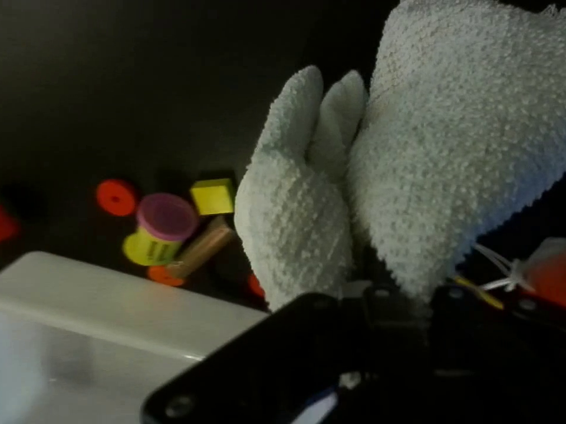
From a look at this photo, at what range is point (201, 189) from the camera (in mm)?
392

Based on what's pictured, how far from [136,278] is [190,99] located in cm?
21.3

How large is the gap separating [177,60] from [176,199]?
127mm

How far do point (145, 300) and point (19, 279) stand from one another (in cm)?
11.8

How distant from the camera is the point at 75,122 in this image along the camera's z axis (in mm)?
391

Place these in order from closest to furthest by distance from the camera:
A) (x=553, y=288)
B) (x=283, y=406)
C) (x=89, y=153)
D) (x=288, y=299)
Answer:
(x=283, y=406) < (x=288, y=299) < (x=553, y=288) < (x=89, y=153)

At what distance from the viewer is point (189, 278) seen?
46.9 cm

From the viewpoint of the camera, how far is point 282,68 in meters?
0.331

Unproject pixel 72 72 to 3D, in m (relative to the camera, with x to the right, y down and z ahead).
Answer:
(-0.170, -0.113, 0.366)

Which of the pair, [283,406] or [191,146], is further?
[191,146]

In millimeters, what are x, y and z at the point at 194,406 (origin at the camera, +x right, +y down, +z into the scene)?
(-17, 37, 83)

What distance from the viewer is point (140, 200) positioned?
424 mm

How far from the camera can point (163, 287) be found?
0.470m

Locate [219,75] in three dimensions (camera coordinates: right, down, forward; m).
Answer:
(-0.050, -0.107, 0.344)

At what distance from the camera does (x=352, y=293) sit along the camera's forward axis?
133mm

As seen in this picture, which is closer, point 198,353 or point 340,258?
point 340,258

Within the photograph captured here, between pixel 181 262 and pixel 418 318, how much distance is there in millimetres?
341

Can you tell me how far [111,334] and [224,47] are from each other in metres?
0.273

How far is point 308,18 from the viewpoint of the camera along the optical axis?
1.014ft

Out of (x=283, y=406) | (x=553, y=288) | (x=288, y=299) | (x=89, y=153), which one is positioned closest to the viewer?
(x=283, y=406)

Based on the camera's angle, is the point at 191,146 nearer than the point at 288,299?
No

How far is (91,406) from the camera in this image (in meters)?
0.574
